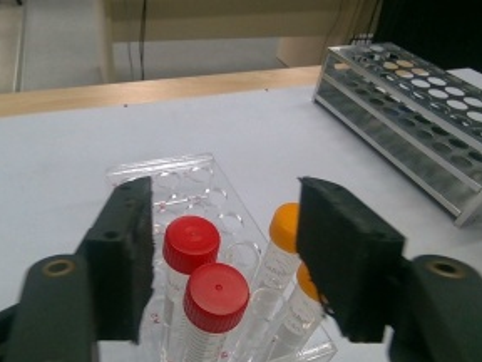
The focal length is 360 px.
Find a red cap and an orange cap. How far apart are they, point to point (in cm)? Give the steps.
Red cap: at (216, 285), depth ≈ 11.9 cm
Orange cap: at (283, 223), depth ≈ 15.1 cm
Gap in the image plane ≈ 3.5 cm
Depth gap = 15.1 − 11.9 = 3.2 cm
Total distance = √(gap in the image plane² + depth gap²) = √(3.5² + 3.2²) = 4.7 cm
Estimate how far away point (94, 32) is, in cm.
253.5
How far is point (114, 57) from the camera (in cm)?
166.8
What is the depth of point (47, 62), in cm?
214.1
